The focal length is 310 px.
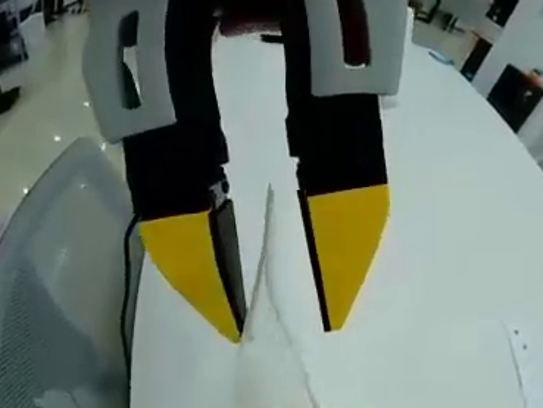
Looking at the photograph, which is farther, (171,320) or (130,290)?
(130,290)

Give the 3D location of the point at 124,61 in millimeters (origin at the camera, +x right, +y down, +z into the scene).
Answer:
(-41, -40, 72)

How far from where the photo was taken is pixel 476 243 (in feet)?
1.673

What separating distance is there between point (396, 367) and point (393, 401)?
0.047 metres

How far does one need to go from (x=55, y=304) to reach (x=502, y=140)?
1.300 m

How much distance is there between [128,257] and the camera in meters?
0.398

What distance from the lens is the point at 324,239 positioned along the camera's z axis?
81mm

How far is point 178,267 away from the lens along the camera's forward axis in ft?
0.280

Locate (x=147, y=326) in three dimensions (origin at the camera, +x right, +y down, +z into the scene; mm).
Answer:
(-153, 138, 334)

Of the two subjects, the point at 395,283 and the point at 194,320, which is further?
the point at 395,283

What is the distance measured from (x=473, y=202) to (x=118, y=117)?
0.713 meters

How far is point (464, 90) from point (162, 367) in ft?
4.913

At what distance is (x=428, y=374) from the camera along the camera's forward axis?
1.081 feet

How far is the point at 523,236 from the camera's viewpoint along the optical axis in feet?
1.845

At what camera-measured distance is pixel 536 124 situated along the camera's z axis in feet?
6.293

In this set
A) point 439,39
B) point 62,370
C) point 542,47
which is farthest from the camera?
point 439,39

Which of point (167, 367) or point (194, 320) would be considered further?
point (194, 320)

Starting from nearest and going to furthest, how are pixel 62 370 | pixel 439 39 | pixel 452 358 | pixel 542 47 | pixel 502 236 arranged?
1. pixel 62 370
2. pixel 452 358
3. pixel 502 236
4. pixel 542 47
5. pixel 439 39

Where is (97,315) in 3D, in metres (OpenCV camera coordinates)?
(-0.222, 0.125, 0.328)

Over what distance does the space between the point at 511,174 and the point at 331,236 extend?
0.973 m

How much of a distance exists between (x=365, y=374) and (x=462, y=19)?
6.371 m

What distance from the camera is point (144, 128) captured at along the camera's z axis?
76 mm

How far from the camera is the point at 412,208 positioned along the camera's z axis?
538mm
